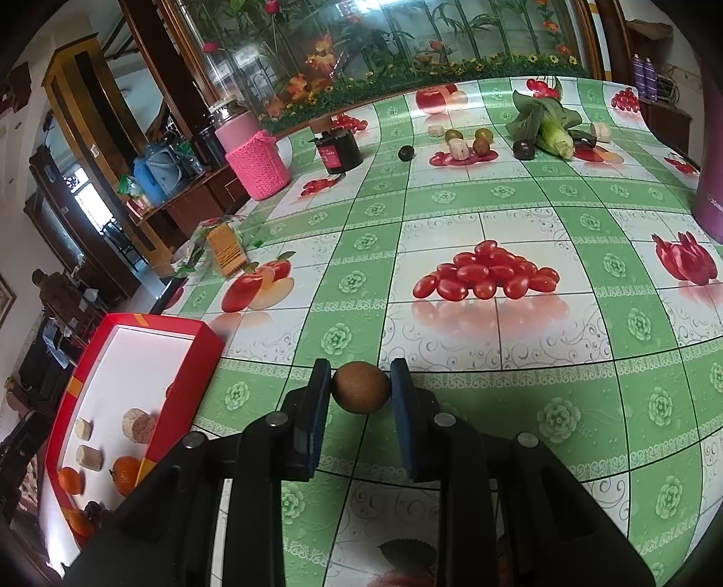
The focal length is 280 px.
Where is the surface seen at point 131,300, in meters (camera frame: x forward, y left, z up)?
(2.599, 2.809, -0.030)

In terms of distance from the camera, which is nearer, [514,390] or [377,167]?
[514,390]

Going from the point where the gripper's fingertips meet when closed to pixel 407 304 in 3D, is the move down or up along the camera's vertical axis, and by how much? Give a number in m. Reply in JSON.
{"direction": "up", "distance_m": 0.032}

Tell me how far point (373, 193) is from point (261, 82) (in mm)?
1223

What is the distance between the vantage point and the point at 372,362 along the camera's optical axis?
0.154m

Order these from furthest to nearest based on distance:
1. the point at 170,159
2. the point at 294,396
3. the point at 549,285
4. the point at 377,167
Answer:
the point at 170,159
the point at 377,167
the point at 549,285
the point at 294,396

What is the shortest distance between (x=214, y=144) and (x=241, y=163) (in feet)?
3.575

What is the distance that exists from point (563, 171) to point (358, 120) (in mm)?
373

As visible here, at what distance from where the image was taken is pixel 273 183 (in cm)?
40.3

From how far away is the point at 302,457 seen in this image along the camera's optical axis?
6.5 cm

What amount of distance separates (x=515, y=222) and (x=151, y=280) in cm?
361.2

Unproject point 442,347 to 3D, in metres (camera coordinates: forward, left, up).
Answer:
(0.144, -0.045, -0.027)

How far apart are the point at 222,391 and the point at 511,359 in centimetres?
18.9

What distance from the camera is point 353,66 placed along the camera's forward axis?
90.0 cm

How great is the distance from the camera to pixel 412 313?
166mm

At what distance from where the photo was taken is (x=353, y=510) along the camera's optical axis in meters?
0.100

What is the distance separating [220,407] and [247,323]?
75mm

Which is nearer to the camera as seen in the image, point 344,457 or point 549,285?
point 344,457

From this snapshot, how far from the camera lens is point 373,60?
2.845 ft

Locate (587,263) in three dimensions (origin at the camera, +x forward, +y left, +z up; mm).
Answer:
(138, -153, 23)

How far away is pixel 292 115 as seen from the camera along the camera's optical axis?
1066mm

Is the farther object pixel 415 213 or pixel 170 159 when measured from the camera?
pixel 170 159

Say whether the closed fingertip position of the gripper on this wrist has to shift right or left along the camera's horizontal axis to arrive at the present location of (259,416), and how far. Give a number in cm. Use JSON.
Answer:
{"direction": "left", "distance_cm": 6.2}

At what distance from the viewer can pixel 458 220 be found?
212mm

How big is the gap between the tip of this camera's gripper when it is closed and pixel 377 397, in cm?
2.0

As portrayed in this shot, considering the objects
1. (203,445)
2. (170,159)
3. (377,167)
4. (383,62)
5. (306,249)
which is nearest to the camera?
(203,445)

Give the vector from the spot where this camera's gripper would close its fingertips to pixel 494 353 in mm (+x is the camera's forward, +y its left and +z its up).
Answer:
(1, -69, 8)
